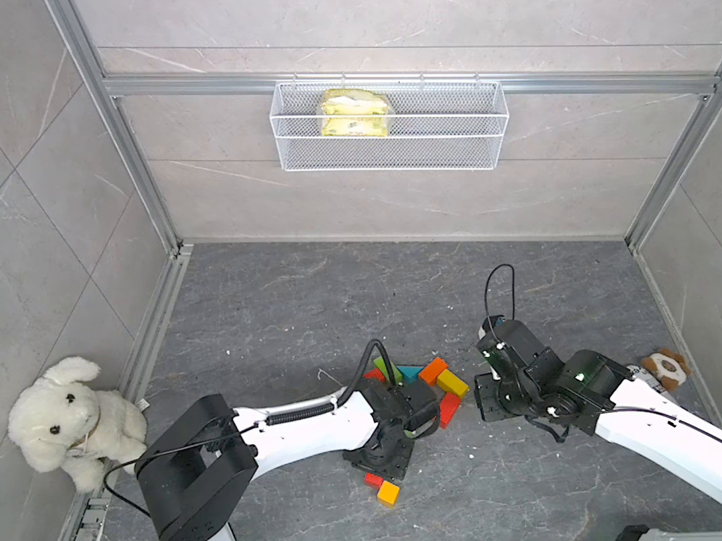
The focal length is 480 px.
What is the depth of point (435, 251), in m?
1.214
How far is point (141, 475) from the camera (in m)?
0.478
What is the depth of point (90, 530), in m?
0.829
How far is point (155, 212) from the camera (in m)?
1.170
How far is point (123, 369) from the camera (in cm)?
106.4
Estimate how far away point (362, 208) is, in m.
1.197
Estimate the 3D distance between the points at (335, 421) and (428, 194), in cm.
72.9
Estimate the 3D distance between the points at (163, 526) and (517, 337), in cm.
42.3
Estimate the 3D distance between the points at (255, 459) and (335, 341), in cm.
59.3
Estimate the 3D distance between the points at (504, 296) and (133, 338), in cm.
85.9
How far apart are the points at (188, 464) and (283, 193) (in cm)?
78.0
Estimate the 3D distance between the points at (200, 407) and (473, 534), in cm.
55.1
